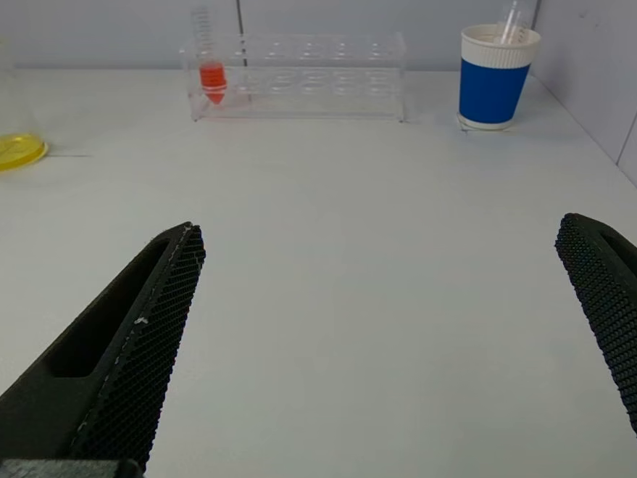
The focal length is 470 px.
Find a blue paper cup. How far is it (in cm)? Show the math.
Position in the image: (496, 62)
Edge pixels: (461, 75), (525, 78)
Size in the image = sqrt((525 - 461)^2 + (78 - 75)^2) = 64 px
True size: about 6.3 cm
Depth = focal length * true size / size in the image = 470 * 6.3 / 64 = 46.3 cm
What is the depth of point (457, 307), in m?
0.302
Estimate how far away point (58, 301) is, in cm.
30.5
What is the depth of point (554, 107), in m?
0.557
